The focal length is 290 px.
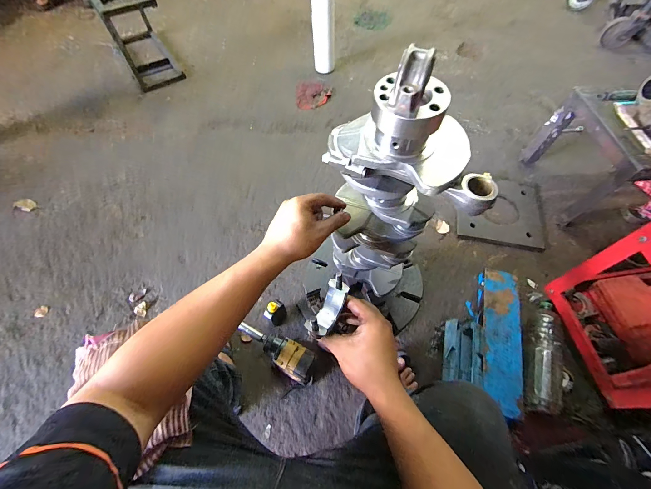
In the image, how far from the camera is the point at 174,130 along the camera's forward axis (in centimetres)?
131.2

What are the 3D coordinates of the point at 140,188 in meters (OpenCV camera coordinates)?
(-0.736, -0.221, 1.164)

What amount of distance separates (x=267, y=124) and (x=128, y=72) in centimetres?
82.7

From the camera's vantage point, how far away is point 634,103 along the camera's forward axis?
880 millimetres

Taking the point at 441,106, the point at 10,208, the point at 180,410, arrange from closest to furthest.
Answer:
1. the point at 441,106
2. the point at 180,410
3. the point at 10,208

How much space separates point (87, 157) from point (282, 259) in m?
1.34

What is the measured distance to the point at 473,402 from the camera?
0.85 meters

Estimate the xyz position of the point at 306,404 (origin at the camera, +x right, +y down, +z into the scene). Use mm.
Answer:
(-52, 441, 811)

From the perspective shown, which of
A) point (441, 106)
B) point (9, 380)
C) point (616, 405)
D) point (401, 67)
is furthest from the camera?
point (9, 380)

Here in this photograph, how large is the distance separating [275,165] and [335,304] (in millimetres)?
990

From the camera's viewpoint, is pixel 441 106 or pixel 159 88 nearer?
pixel 441 106

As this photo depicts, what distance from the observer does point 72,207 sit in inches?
44.14

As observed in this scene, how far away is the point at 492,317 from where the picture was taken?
885 millimetres

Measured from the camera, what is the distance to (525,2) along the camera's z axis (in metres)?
1.84

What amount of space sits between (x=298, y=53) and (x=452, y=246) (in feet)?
4.40

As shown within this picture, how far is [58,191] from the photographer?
114.3cm

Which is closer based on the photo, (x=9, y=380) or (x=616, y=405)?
(x=616, y=405)

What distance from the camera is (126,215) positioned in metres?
1.11

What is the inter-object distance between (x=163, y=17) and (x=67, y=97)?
773mm

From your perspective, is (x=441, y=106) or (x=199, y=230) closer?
(x=441, y=106)

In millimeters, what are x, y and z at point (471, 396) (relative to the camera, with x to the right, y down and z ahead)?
(424, 441, 852)

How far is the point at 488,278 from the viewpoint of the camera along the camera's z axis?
0.94 metres

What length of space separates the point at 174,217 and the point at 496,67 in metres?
1.76
